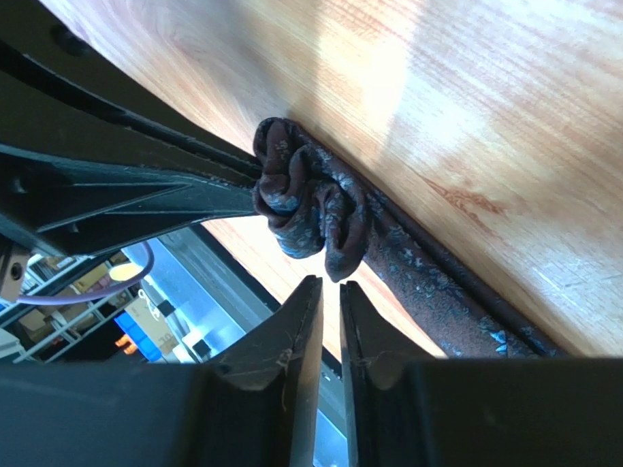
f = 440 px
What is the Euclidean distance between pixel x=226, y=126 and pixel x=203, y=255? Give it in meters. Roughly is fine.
0.22 m
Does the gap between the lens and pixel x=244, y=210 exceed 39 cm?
no
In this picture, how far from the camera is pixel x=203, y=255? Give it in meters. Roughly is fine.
0.40 m
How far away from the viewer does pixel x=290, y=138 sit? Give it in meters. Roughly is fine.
0.15 m
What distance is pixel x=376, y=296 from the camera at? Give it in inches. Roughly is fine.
7 in
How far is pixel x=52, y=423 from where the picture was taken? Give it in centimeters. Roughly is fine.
3 cm
